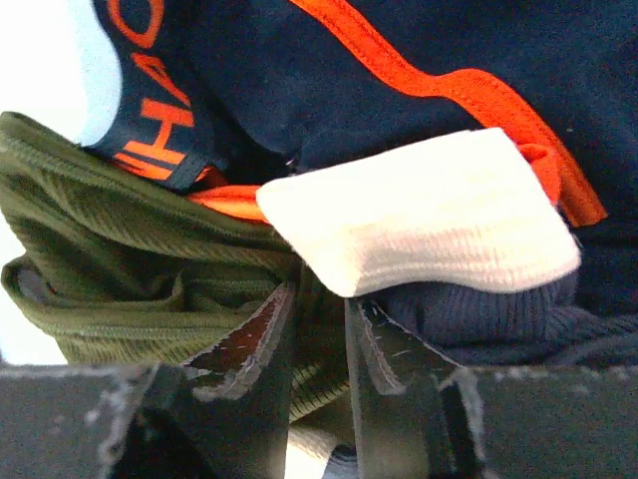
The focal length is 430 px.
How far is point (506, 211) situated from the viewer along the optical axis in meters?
0.099

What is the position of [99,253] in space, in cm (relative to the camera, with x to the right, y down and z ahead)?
(-7.0, 0.5, 13.6)

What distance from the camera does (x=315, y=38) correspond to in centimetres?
11.0

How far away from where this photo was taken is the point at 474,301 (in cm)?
10.5

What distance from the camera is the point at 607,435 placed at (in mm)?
31

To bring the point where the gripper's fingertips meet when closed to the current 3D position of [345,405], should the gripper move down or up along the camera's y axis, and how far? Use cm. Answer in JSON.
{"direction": "down", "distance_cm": 3.8}

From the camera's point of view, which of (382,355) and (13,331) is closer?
(382,355)

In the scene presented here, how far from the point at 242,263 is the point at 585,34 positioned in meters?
0.111

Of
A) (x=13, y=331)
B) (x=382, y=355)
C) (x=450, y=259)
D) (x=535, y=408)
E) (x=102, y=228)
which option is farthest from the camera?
(x=13, y=331)

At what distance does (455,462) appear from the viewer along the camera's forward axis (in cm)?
3.9

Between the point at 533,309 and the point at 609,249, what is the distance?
4.7 cm

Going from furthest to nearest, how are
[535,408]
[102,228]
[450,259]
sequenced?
[102,228], [450,259], [535,408]

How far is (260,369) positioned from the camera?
75 mm

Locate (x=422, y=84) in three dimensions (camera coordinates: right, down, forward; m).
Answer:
(0.026, -0.040, 0.110)

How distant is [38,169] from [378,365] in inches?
4.31

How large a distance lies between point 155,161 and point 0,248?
123mm

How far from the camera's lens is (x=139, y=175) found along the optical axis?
12.7 centimetres

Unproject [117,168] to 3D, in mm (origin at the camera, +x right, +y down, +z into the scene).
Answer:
(-58, -21, 123)

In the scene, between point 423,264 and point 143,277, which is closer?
point 423,264

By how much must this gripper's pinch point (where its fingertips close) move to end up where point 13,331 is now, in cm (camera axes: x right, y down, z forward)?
(-15.9, 3.0, 7.2)

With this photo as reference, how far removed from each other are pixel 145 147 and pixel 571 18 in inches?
4.45

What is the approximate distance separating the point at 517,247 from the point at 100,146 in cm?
11.1

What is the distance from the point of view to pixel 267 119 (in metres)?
0.120

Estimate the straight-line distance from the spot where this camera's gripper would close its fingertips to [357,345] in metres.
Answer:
0.055

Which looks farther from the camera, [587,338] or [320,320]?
[320,320]

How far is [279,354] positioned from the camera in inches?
3.65

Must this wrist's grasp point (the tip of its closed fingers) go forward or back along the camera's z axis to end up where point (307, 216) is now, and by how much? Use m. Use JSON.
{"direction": "back", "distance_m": 0.036}
